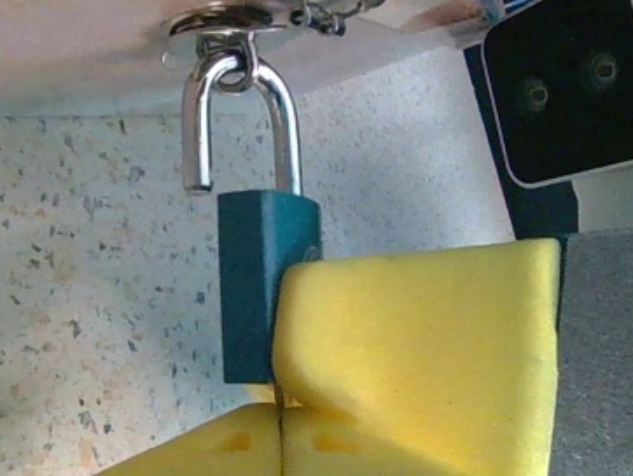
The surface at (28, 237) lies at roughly 130 millimetres from the camera.
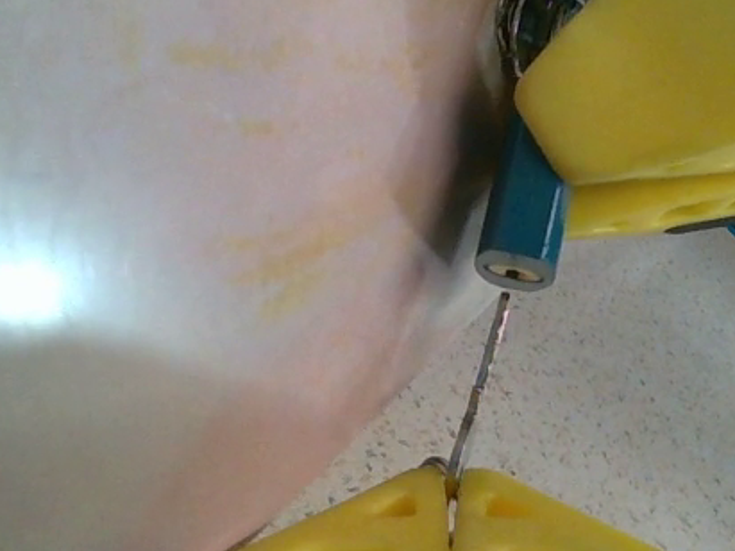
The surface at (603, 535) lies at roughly 72 millimetres from the camera.
